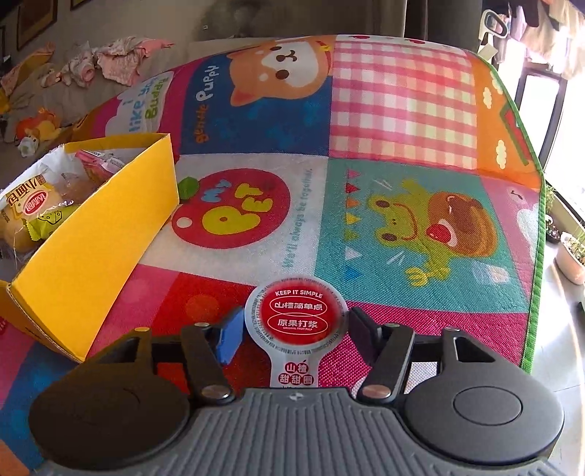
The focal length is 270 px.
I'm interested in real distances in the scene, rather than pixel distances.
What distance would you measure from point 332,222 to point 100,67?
130.1cm

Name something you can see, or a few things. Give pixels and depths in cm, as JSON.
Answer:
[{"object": "colourful cartoon play mat", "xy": [402, 146], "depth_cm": 30.2}, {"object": "open yellow corrugated cardboard box", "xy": [98, 234], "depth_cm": 14.0}]

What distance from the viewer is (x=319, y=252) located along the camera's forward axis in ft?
0.708

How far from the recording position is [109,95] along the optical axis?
0.886 m

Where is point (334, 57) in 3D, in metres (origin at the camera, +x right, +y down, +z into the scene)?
(0.048, -0.245, 0.288)

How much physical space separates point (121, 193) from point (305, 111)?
23.4 centimetres

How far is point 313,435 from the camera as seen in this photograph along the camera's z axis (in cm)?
4.4

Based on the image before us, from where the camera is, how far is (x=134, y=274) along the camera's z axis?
18.7 cm

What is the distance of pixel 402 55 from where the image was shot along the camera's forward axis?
27.6cm

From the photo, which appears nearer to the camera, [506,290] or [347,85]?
[506,290]

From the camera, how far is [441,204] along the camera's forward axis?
0.262 m

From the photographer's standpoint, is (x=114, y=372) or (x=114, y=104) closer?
(x=114, y=372)

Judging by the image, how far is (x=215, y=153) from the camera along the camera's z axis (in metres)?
0.330

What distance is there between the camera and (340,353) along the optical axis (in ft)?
0.450

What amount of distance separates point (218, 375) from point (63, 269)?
4.73 inches

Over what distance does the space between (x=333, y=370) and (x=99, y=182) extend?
24.0 centimetres

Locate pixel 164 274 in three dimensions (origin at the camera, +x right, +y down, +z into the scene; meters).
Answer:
(-0.100, 0.020, 0.189)

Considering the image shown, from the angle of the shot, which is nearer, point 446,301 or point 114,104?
point 446,301
